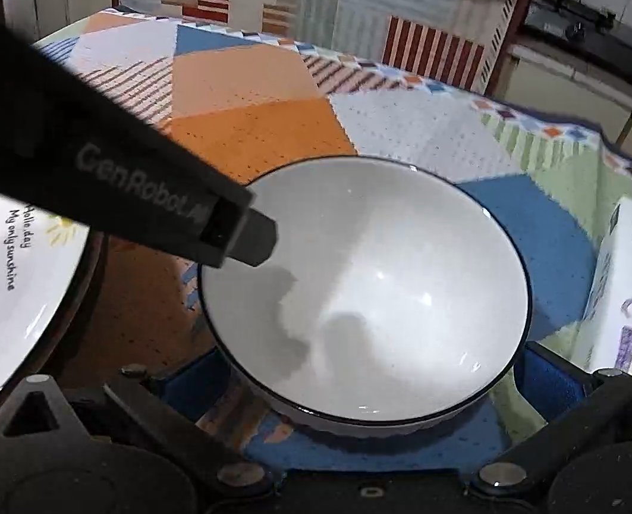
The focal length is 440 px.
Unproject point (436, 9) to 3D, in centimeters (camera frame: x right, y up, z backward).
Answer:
(28.0, 60.5, -93.8)

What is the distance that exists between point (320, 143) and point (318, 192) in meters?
0.14

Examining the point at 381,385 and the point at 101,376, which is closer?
the point at 381,385

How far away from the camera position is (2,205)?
0.695ft

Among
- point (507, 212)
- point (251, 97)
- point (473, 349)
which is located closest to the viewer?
point (473, 349)

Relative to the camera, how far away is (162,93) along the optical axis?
34.5 cm

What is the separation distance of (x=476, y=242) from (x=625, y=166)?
28.8 centimetres

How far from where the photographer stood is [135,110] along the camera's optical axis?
1.068ft

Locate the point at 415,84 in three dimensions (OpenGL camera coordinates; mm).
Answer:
(89, 159, -380)

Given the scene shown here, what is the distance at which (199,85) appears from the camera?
14.01 inches

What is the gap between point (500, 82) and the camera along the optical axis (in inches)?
38.95

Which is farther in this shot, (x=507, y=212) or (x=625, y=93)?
(x=625, y=93)

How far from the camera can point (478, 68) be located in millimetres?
990

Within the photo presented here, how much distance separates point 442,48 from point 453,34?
51 mm

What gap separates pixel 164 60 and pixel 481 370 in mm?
400

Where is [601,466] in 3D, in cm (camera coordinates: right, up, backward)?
(4.1, -3.1, -5.0)

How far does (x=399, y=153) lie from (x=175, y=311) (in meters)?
0.19

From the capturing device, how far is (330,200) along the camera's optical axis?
0.589ft

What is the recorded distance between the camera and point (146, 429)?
0.229 feet

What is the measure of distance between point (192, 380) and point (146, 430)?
1.54 inches

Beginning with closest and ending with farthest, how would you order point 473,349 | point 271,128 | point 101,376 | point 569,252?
point 473,349
point 101,376
point 569,252
point 271,128

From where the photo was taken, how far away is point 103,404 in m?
0.08

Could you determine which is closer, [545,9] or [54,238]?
[54,238]
